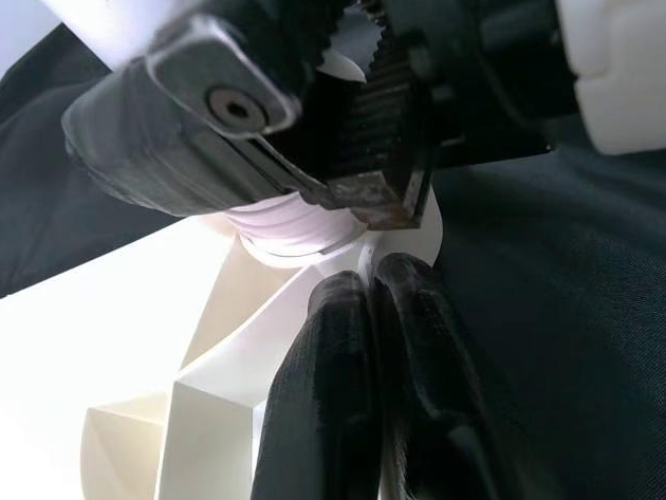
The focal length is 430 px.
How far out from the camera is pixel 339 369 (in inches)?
2.43

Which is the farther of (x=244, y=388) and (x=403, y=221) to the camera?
(x=244, y=388)

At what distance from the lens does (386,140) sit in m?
0.063

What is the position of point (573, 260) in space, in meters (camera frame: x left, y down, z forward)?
(-0.072, 0.003, 0.127)

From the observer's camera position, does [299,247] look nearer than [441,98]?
No

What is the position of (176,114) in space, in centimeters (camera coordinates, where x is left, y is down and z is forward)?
(2.2, -1.9, 6.1)

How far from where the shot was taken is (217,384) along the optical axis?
0.129 metres

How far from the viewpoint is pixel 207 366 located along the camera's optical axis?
0.124 meters

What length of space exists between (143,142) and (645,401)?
4.81 inches

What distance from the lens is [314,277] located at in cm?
10.8

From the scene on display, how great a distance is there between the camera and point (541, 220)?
13.8 cm

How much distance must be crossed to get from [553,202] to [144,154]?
0.409ft

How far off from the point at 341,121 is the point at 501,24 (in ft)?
0.087

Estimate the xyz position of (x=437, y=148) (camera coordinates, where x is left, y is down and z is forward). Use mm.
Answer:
(-17, -17, 72)

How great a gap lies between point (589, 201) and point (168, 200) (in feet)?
0.410

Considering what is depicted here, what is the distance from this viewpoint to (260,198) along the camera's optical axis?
2.86 inches

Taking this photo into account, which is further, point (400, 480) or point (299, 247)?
point (299, 247)

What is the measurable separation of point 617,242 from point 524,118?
0.274 ft

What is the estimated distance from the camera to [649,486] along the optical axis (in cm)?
9.4

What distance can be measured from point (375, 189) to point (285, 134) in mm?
16

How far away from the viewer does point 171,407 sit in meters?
0.124
